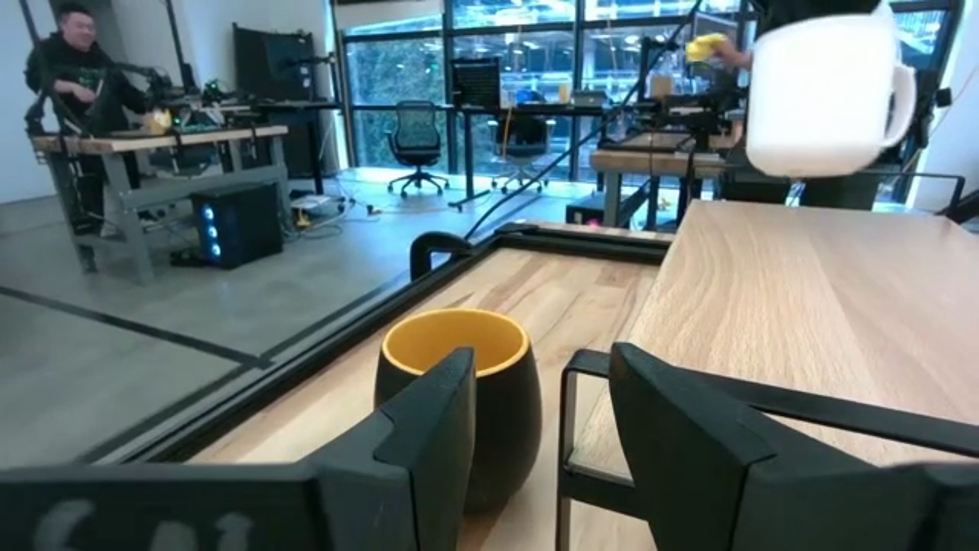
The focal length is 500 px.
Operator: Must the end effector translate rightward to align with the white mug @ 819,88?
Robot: yes
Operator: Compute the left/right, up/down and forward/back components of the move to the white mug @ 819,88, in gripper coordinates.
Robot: right: 20.1 cm, up: 6.5 cm, forward: 24.8 cm
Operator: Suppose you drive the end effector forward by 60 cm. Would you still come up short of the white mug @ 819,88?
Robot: no
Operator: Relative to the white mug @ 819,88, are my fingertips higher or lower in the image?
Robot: lower
